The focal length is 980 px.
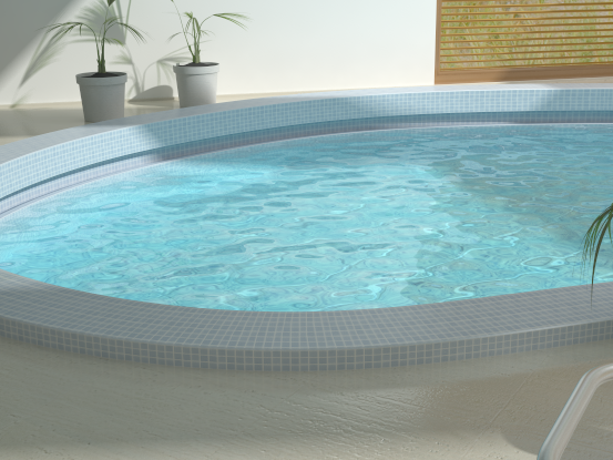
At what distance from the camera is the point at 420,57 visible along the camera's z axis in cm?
968

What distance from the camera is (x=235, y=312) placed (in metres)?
3.59

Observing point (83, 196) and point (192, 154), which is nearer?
point (83, 196)

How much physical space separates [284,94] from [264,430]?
678cm

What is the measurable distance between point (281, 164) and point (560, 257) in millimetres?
2864

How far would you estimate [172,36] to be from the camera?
336 inches

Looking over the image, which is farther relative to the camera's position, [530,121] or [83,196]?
[530,121]

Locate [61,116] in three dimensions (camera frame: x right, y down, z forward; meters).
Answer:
(-2.05, -0.95, 8.25)

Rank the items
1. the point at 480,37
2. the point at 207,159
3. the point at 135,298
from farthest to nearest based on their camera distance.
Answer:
the point at 480,37, the point at 207,159, the point at 135,298

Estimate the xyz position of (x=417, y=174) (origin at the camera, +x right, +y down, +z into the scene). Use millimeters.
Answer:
(816, -408, 7232)

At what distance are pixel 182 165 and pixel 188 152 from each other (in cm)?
41

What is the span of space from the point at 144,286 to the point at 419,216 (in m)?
1.97

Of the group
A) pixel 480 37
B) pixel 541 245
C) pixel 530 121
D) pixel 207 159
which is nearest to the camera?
pixel 541 245

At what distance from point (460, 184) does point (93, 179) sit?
2.64 m

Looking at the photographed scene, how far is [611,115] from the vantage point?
925 cm

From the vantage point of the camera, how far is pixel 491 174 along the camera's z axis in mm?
7214

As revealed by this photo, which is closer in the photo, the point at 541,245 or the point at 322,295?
the point at 322,295

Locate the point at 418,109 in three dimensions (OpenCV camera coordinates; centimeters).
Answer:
(102, -110, 898)

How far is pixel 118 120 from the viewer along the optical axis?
24.9ft

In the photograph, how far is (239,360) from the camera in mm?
3280

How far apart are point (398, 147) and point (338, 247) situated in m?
2.87

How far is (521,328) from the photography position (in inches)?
134

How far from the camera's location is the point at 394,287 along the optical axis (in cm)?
485
